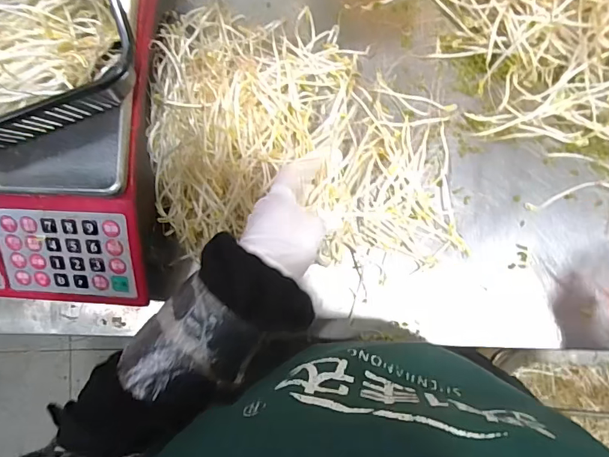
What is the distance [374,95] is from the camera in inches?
16.95

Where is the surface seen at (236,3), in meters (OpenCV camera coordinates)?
(-0.066, -0.217, 0.446)

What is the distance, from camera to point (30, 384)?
1227 millimetres

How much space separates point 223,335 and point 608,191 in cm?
35.1

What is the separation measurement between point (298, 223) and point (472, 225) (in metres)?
0.167

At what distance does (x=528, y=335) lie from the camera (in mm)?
404

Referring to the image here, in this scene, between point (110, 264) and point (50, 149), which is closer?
point (50, 149)

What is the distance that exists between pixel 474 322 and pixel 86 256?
337mm

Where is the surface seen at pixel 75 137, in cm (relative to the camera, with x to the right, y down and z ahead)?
(-16.8, -6.6, 32.8)

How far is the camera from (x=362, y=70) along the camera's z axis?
43.6 cm

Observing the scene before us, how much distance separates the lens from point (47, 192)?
33.9cm

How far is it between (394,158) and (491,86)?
106 mm

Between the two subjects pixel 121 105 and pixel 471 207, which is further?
pixel 471 207

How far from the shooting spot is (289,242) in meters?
0.336

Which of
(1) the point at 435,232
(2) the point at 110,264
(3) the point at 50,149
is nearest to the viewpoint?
(3) the point at 50,149

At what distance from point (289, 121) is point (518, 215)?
0.218 metres

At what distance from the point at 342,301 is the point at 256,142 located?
0.528 ft

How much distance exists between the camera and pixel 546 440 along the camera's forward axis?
0.221 meters

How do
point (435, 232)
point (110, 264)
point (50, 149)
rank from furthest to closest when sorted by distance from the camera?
1. point (435, 232)
2. point (110, 264)
3. point (50, 149)

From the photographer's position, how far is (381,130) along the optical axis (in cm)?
42.0

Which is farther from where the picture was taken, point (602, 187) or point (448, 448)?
point (602, 187)

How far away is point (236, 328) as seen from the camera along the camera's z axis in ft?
1.013

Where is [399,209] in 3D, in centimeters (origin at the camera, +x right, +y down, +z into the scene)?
(8.4, -1.6, 41.1)
